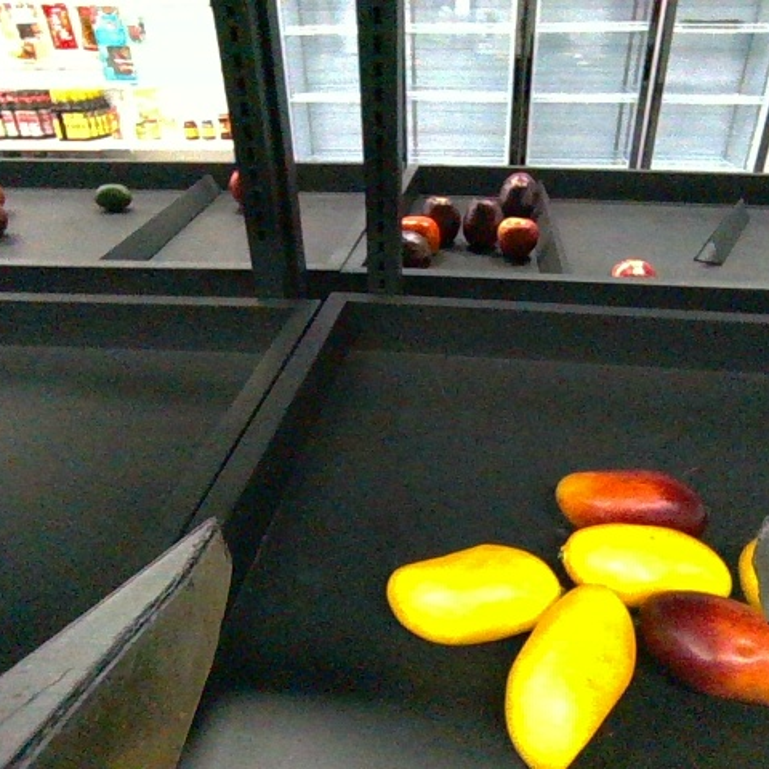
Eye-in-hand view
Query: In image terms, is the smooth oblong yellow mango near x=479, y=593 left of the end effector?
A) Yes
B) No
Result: B) No
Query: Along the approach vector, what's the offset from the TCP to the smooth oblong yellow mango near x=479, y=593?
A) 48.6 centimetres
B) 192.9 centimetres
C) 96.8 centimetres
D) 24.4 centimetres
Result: D) 24.4 centimetres
